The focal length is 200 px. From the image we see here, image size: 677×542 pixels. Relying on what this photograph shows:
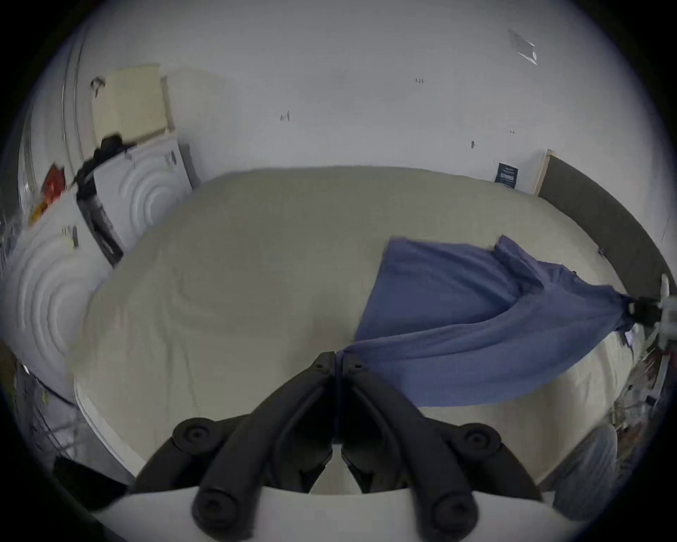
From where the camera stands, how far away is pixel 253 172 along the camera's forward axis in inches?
34.73

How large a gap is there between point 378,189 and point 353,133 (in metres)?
0.446

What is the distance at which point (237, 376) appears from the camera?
0.210 metres

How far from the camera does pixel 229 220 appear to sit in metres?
0.495

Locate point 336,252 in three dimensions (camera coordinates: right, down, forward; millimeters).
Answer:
(-5, -36, 373)

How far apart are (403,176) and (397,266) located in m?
0.599

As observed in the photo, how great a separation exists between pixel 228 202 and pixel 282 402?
27.67 inches

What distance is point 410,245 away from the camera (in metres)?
0.367

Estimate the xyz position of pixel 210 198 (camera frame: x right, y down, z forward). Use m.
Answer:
(-0.511, -0.292, 0.651)

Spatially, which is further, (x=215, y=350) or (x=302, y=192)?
(x=302, y=192)

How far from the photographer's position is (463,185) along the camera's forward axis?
2.373 ft

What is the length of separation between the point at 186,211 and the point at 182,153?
657 mm

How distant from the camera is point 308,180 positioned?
0.705m

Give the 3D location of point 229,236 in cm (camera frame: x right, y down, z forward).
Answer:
(-26.7, -8.7, 43.5)

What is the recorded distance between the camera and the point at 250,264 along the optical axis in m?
0.359

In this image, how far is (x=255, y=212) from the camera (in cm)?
51.8

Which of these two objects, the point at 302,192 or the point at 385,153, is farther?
the point at 385,153

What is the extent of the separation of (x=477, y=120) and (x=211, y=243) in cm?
127.8

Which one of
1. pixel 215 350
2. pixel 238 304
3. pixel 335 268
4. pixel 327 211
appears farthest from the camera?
pixel 327 211

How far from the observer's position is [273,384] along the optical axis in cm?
20.7

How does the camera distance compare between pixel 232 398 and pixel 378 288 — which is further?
pixel 378 288

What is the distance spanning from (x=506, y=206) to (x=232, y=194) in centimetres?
106.3

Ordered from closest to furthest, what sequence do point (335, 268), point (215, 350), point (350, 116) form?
point (215, 350) < point (335, 268) < point (350, 116)
